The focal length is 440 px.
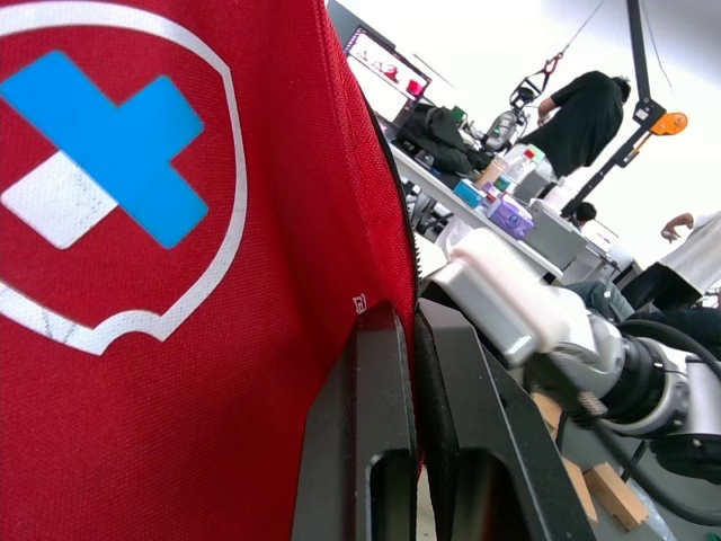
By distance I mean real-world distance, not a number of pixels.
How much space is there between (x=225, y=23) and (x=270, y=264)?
0.059 metres

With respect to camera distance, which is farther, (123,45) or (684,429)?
(684,429)

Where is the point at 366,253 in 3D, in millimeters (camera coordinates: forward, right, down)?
(91, 1, -4)

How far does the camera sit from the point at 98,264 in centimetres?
9.2

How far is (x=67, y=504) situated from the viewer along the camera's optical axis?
8.1cm

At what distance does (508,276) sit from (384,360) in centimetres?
8.0

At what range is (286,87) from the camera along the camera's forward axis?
9.8cm

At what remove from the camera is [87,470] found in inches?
3.29

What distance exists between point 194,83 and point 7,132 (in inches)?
1.57

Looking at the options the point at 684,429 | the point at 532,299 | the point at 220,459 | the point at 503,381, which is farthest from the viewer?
the point at 684,429

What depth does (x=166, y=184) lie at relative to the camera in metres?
0.102

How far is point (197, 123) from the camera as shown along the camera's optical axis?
107mm

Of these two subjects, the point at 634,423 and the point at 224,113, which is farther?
the point at 634,423

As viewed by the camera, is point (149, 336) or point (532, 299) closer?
point (149, 336)

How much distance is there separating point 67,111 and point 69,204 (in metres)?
0.020

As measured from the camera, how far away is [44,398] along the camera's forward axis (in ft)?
0.270

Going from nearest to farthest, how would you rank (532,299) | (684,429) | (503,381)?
(503,381)
(532,299)
(684,429)

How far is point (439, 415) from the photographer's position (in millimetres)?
66

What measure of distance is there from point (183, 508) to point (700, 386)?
1.053 ft

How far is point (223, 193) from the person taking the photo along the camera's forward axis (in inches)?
4.25

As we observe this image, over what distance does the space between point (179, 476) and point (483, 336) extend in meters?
0.099

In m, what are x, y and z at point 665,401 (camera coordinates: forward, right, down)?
(0.273, 0.188, 0.081)

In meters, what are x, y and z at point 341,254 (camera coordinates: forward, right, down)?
(0.098, -0.005, -0.004)
